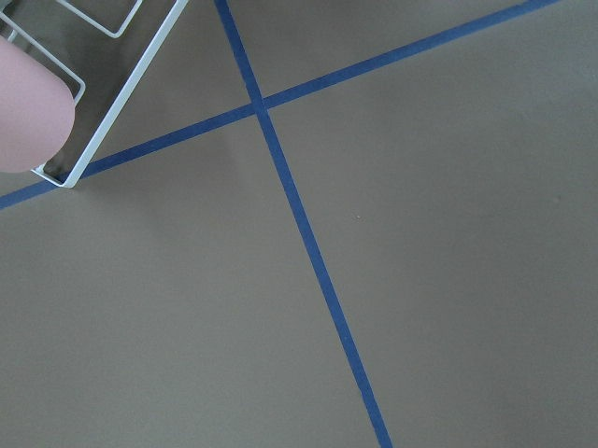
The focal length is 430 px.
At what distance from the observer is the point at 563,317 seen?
0.36 metres

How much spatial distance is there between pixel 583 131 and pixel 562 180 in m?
0.04

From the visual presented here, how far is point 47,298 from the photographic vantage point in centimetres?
35.9

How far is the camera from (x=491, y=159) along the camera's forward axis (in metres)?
0.36

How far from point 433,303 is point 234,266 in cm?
16.8

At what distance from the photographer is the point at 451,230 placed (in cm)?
36.3

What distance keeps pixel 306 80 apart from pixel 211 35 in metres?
0.09

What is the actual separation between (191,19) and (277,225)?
0.18 metres

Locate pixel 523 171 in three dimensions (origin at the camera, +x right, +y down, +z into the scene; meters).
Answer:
(0.187, -0.046, 0.363)

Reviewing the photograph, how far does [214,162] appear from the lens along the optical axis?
0.36 metres

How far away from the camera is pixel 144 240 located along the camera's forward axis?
1.181 feet

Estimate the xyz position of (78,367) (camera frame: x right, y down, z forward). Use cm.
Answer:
(-18.4, 11.7, 36.0)

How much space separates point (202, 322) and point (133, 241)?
8.8 cm

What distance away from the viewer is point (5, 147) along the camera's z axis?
0.27 metres

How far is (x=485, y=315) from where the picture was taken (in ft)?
1.19

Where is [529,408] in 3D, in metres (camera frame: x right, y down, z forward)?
(0.194, 0.153, 0.365)

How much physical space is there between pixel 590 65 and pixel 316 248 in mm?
277

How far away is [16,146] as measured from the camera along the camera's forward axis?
272 mm
